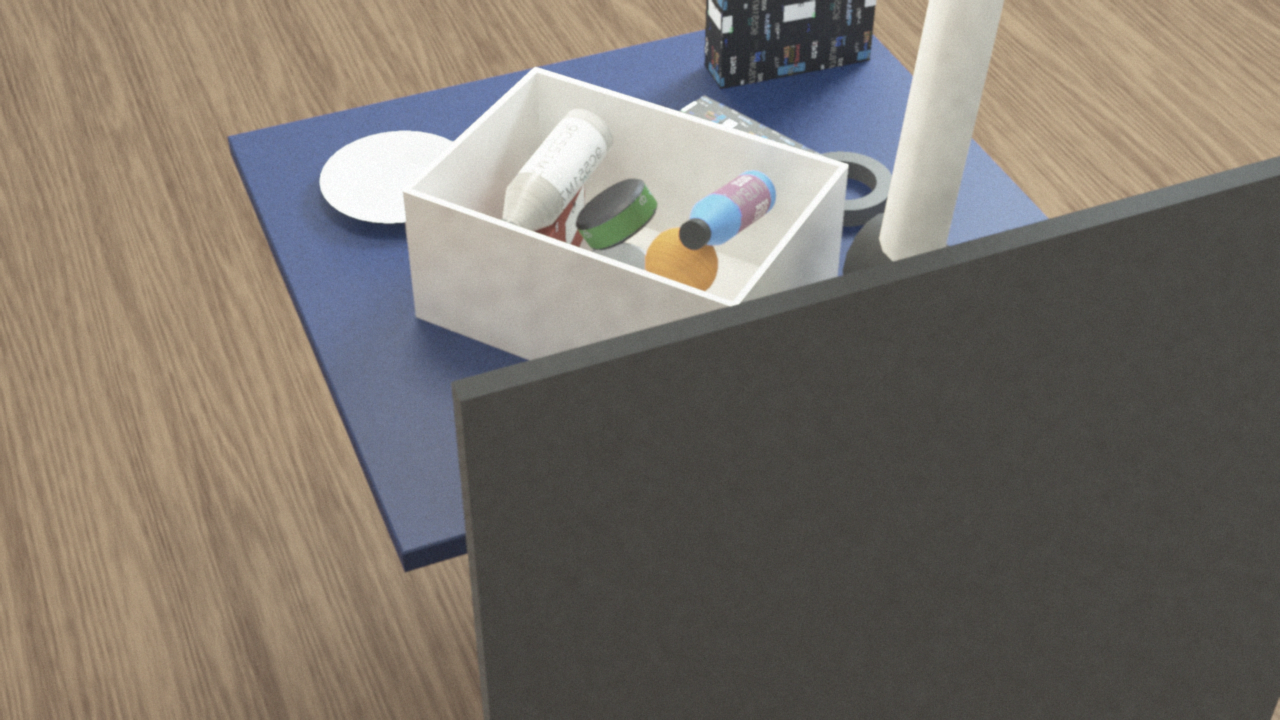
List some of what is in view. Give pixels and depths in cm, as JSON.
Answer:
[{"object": "can", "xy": [616, 214], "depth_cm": 182.4}, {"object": "bottle", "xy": [728, 211], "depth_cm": 177.8}]

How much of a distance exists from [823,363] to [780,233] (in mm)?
693

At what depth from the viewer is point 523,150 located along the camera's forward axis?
2.015 meters

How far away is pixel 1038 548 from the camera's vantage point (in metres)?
1.530

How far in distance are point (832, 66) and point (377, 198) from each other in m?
0.622

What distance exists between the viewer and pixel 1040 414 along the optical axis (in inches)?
55.44

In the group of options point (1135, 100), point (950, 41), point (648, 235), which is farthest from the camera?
point (1135, 100)

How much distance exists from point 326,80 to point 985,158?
1.907m

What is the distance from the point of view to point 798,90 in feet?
7.406

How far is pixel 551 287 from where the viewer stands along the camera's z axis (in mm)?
1794

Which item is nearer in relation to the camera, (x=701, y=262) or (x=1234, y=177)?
(x=1234, y=177)

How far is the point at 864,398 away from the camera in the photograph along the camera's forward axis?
1.310 metres

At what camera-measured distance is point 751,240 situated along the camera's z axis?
1.974 metres

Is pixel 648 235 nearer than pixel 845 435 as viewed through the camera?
No

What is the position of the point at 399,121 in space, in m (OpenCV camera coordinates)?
(-0.297, -0.295, 2.207)

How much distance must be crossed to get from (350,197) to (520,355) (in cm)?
34.2

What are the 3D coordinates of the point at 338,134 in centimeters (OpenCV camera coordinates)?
(-36.9, -27.6, 218.6)

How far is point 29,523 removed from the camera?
9.105 ft
